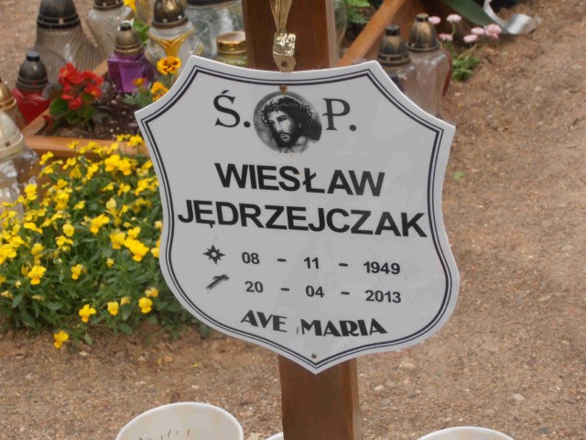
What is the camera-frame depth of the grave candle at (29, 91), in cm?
340.0
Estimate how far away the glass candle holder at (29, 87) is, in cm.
340.0
